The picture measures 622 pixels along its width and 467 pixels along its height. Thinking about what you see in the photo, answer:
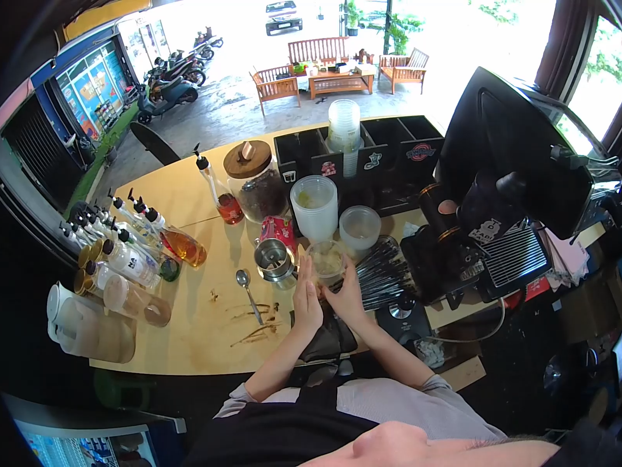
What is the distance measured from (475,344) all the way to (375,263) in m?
1.006

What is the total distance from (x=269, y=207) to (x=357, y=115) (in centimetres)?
34.4

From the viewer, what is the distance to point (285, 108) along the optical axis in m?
3.420

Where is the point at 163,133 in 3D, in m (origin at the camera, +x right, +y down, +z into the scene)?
(-2.944, -1.944, 3.738)

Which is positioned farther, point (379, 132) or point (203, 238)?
point (203, 238)

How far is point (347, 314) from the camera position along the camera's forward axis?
17.80 inches

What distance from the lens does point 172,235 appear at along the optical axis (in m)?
0.552

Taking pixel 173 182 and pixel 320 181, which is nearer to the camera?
pixel 320 181

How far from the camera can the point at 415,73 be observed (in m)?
3.192

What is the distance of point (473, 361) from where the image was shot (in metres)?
0.930

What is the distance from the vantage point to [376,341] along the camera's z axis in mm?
417

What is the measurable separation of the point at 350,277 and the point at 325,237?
0.123 meters

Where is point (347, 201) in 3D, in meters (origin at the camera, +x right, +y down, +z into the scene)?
(0.106, -0.095, 0.702)

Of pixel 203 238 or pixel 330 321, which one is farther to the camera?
pixel 203 238

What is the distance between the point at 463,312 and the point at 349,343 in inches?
12.04

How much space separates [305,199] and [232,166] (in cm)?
19.8

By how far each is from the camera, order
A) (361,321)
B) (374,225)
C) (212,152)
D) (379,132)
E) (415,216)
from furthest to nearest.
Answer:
(212,152) → (415,216) → (379,132) → (374,225) → (361,321)

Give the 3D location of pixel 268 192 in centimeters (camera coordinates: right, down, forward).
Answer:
(-11.9, -11.5, 65.3)

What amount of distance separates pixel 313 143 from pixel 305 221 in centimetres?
22.4

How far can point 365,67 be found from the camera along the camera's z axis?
2928mm

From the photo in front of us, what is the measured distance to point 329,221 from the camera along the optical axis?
1.692ft

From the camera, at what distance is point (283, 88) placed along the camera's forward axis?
10.183ft

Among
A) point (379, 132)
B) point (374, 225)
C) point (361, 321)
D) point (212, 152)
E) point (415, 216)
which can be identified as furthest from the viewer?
point (212, 152)
